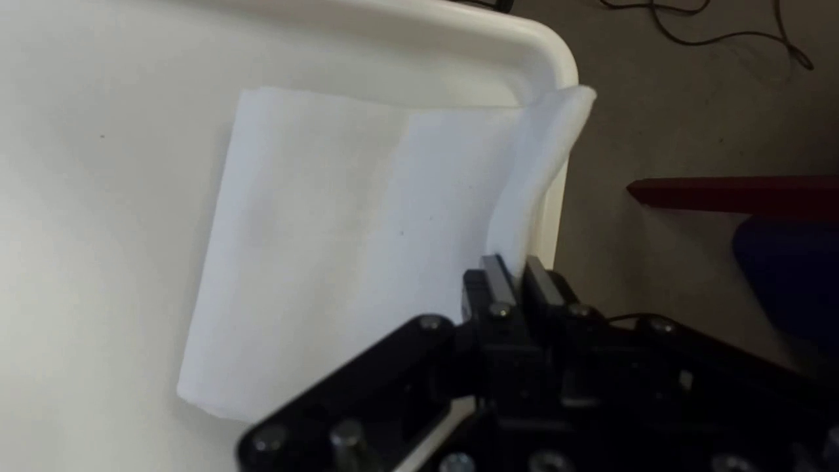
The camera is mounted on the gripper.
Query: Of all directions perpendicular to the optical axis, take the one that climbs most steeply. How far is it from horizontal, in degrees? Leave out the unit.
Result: 10
